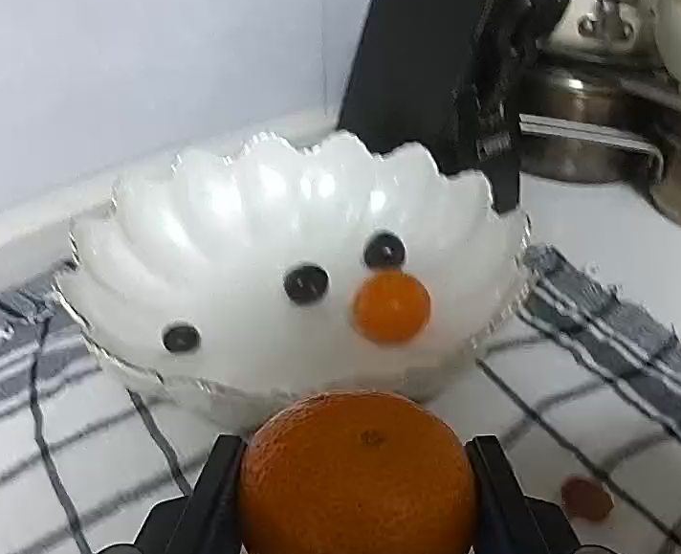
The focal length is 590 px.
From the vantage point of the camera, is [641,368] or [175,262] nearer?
[641,368]

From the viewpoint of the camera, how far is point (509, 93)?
1.450 feet

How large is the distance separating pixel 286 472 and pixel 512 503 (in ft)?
0.125

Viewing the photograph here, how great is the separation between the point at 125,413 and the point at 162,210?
163mm

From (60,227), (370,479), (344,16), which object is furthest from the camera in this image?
(344,16)

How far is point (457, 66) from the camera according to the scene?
1.299 feet

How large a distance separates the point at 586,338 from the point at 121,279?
1.018 ft

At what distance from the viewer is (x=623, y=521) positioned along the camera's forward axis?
0.251 metres

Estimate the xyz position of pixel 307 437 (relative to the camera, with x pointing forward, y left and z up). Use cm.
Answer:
(10.1, 0.6, -2.8)

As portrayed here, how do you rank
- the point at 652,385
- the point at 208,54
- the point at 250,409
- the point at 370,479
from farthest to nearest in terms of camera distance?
the point at 208,54 → the point at 652,385 → the point at 250,409 → the point at 370,479

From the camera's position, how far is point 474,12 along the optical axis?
364mm

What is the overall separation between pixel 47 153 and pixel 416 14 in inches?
11.81

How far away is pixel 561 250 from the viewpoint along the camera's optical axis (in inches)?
18.12

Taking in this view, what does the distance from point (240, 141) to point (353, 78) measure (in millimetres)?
117

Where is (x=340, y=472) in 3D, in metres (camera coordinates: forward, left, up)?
(0.095, 0.000, -0.033)

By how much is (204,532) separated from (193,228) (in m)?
0.370

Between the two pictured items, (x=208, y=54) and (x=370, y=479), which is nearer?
(x=370, y=479)

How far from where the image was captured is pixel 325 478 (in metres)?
0.094

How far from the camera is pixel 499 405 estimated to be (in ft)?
1.056

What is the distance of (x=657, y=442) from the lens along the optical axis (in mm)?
290

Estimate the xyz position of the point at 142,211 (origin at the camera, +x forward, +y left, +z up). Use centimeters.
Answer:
(40.7, 14.2, 4.7)

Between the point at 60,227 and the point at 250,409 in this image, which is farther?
the point at 60,227

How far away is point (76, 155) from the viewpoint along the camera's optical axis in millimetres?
429
